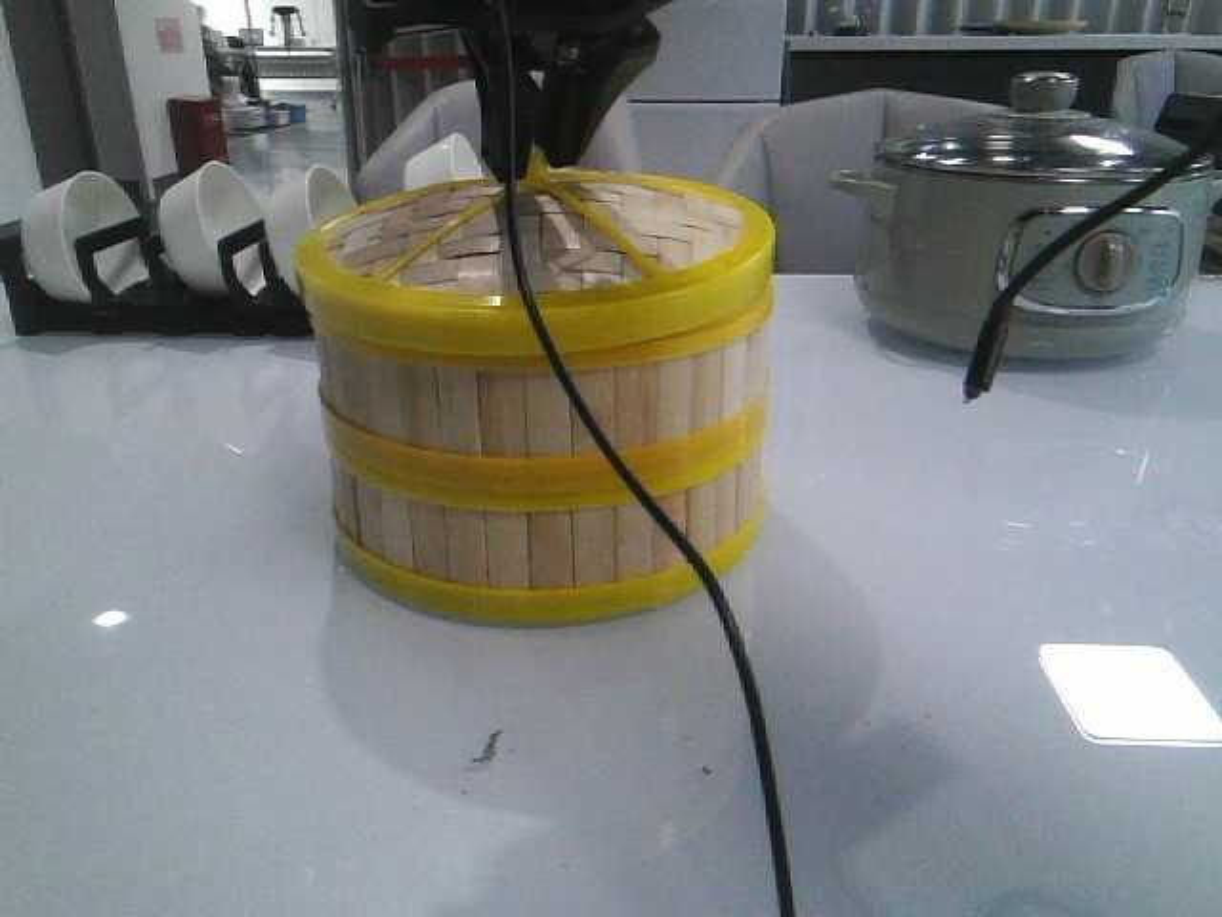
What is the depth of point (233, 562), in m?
0.46
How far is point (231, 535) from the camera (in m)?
0.48
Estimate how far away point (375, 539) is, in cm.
41.6
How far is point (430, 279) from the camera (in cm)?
36.8
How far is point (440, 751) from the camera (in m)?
0.34
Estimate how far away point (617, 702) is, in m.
0.36
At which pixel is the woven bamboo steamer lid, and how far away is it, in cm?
(627, 266), 37.3 cm
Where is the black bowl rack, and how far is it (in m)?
(132, 289), 0.846 m
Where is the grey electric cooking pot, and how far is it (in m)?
(955, 211), 0.659 m
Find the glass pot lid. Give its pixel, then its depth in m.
(1045, 130), 0.698 m
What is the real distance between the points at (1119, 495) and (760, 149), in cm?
70.1
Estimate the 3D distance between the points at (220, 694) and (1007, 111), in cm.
67.3
